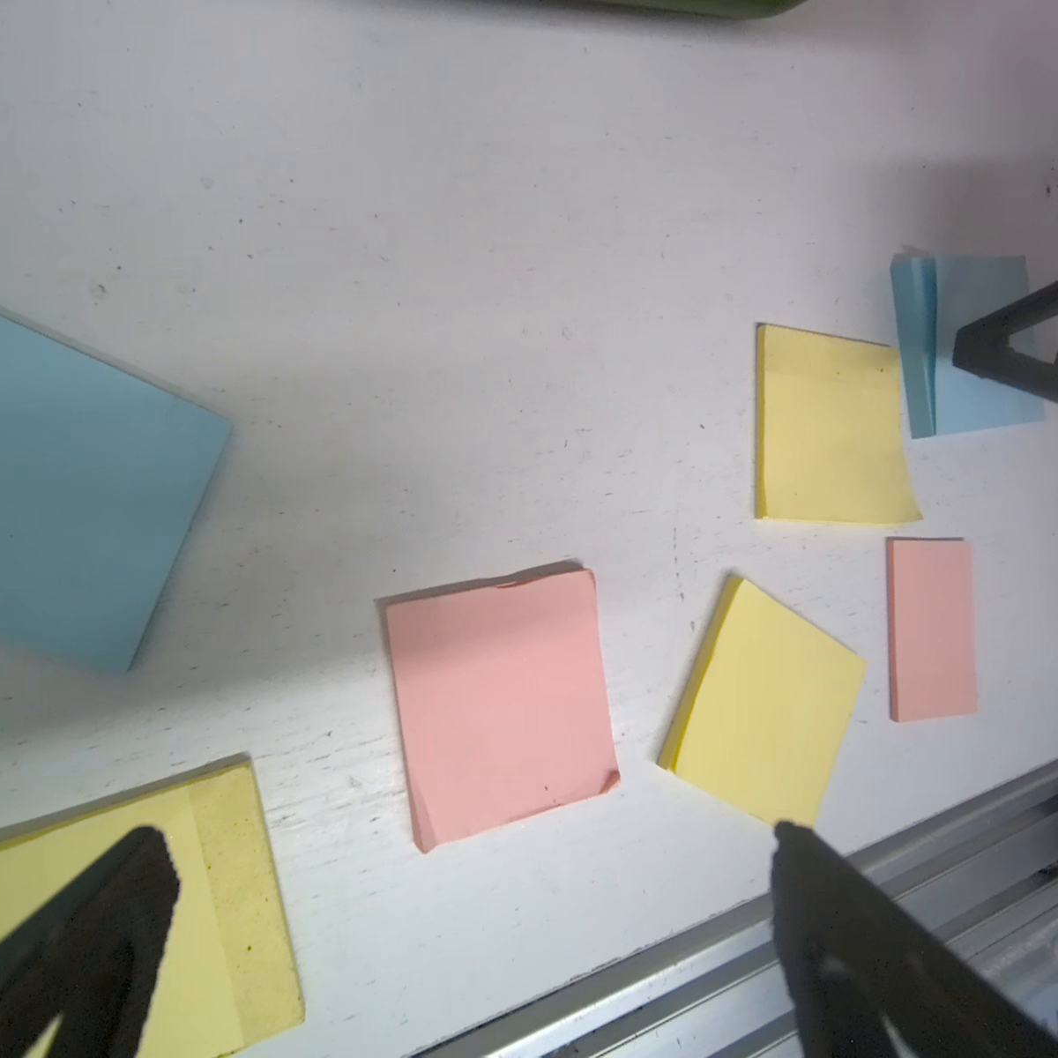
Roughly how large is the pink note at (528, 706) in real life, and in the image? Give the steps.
Physical size: about 7.6 cm
Edge pixels: (401, 724), (606, 696)
Size in pixels = sqrt((606 - 401)^2 + (724 - 696)^2) = 207 px
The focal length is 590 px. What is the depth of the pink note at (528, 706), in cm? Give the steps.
Distance = focal length * physical size / size in pixels = 590 * 7.6 / 207 = 21.7 cm
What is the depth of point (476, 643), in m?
0.204
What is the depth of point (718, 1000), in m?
0.235
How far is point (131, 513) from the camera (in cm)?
17.7
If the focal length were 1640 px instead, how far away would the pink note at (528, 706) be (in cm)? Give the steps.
Distance = focal length * physical size / size in pixels = 1640 * 7.6 / 207 = 60.2 cm
